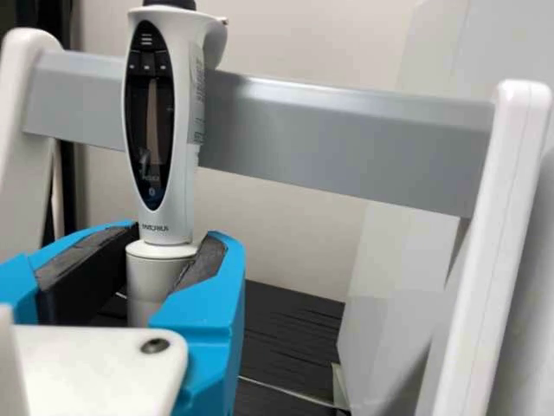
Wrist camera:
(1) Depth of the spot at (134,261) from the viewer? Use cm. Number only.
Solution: 12.2
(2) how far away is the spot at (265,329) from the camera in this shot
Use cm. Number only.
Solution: 61.7
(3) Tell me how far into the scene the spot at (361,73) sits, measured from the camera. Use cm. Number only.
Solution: 78.4
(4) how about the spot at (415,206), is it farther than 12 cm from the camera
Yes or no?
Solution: Yes
